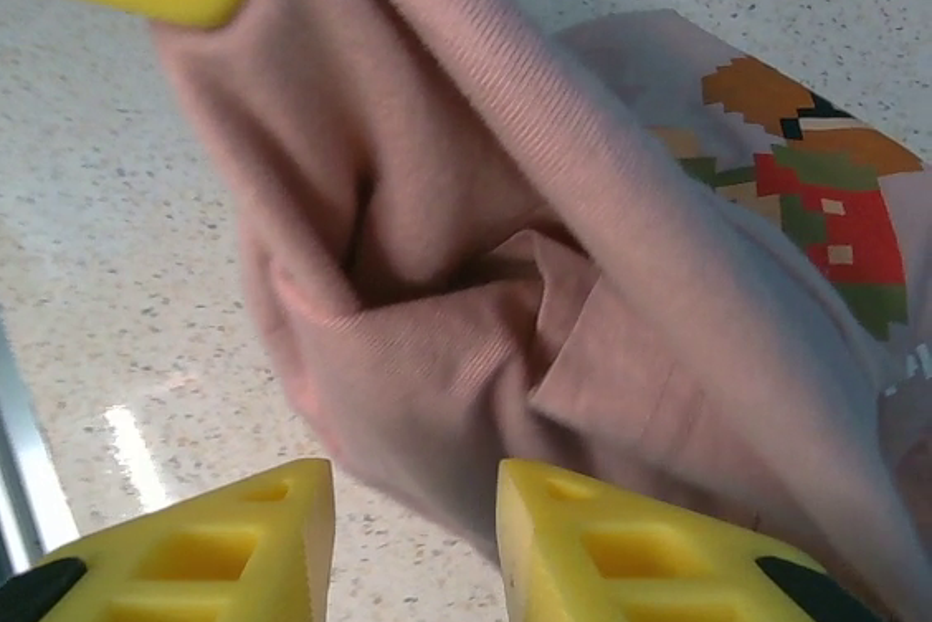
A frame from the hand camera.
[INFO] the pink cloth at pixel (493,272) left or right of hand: Right
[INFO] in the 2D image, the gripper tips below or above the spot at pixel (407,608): Above
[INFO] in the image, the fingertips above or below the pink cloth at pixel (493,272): Below
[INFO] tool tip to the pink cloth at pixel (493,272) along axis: 2 in
